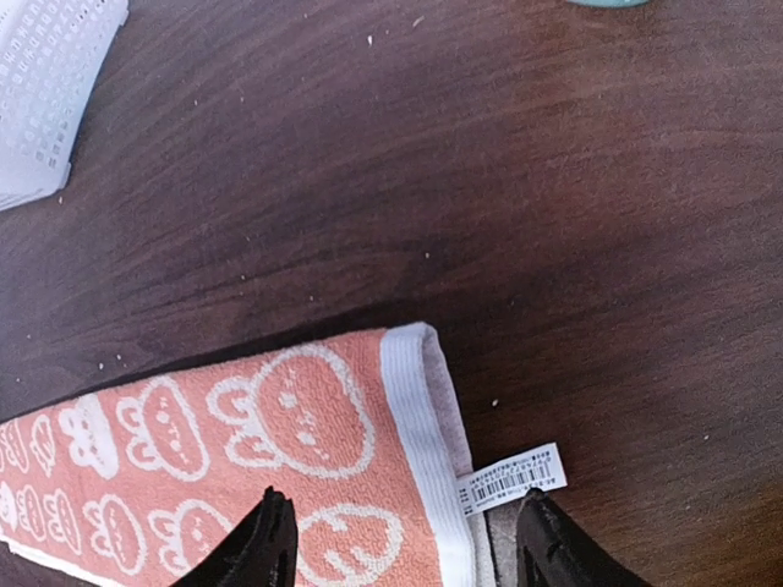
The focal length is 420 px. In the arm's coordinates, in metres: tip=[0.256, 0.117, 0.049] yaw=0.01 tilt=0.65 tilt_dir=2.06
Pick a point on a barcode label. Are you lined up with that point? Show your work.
Barcode label: at (507, 479)
Where the gripper would land if it went straight down: (433, 482)
Offset right in the image ~ 0.022 m
Offset up in the image ~ -0.001 m
Image right, in the arm's axes = (cos(yaw), sin(yaw)) = (cos(0.01), sin(0.01)) = (1.000, 0.010)
Image up, in the arm's axes = (-sin(yaw), cos(yaw)) = (-0.010, 1.000)
Move = offset right * image right + offset up * image up = 0.022 * (1.000, 0.010) + (-0.001) * (-0.010, 1.000) = (0.022, -0.001) m
Target = tip + move = (0.256, 0.117) + (0.022, -0.001) = (0.278, 0.116) m
Length of the move = sqrt(0.022**2 + (-0.001)**2) = 0.022 m
Lined up (within 0.02 m)? 0.022 >= 0.02, so no
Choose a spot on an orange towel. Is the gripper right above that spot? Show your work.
Orange towel: at (129, 479)
Where the gripper would land if it went straight down: (433, 482)
Offset right in the image ~ -0.163 m
Offset up in the image ~ -0.029 m
Image right, in the arm's axes = (cos(yaw), sin(yaw)) = (cos(0.01), sin(0.01)) = (1.000, 0.010)
Image up, in the arm's axes = (-sin(yaw), cos(yaw)) = (-0.010, 1.000)
Move = offset right * image right + offset up * image up = -0.163 * (1.000, 0.010) + (-0.029) * (-0.010, 1.000) = (-0.163, -0.031) m
Target = tip + move = (0.256, 0.117) + (-0.163, -0.031) = (0.093, 0.086) m
Length of the move = sqrt((-0.163)**2 + (-0.031)**2) = 0.166 m
Lined up (within 0.02 m)? 0.166 >= 0.02, so no
